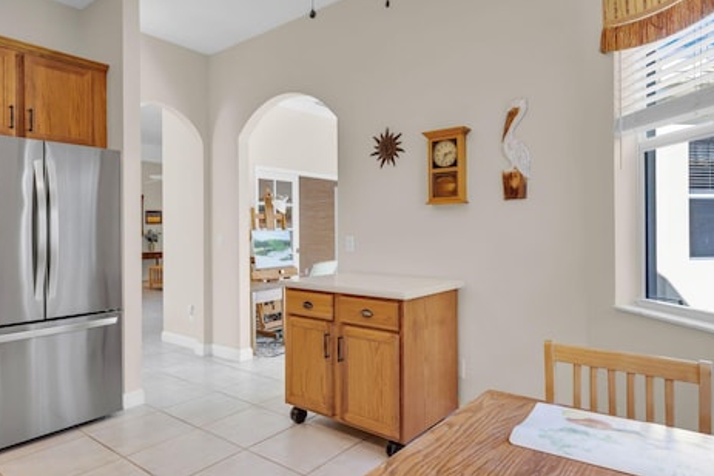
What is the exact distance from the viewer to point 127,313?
10.6ft

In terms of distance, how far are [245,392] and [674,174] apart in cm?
307

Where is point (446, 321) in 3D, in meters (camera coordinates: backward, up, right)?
(-2.81, -0.50, 0.53)

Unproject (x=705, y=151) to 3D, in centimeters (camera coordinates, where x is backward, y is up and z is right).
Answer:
(-199, 37, 147)

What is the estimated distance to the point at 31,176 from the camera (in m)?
2.67

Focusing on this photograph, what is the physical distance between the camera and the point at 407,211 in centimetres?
313

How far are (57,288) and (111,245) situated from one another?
417mm

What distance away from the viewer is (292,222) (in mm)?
6141

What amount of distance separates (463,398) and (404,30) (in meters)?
2.41

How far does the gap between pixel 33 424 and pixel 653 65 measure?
3.74 meters

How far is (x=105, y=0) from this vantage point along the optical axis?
3335mm

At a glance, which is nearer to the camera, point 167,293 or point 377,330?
point 377,330

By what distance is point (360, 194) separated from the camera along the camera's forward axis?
3377 mm

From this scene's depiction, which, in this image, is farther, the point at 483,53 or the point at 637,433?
the point at 483,53

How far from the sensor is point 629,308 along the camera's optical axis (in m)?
2.20

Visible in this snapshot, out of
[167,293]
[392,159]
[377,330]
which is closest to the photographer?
[377,330]

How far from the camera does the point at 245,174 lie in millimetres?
4312

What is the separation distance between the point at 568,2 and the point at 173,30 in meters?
3.10

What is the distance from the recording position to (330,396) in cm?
279

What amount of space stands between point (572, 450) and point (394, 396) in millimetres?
1512

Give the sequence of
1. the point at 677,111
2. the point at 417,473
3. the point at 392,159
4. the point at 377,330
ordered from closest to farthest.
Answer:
1. the point at 417,473
2. the point at 677,111
3. the point at 377,330
4. the point at 392,159

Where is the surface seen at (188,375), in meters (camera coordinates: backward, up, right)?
(-3.97, -1.16, -1.43)

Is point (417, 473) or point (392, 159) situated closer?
point (417, 473)
